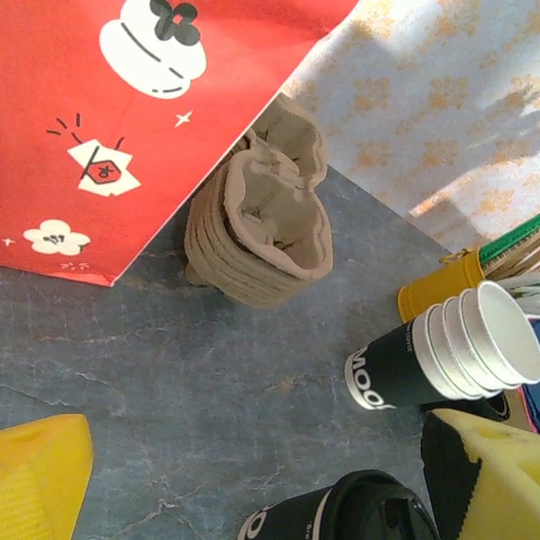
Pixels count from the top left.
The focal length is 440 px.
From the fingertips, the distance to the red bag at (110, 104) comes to 15.4 cm.
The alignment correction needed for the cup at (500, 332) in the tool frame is 20.2 cm to the right and 13.1 cm down.
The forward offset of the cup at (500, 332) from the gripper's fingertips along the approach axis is 23.8 cm.
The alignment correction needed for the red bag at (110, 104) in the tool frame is 6.2 cm to the left and 5.4 cm up.
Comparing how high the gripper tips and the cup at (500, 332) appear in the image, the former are lower.
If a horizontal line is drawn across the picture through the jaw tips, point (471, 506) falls below it.
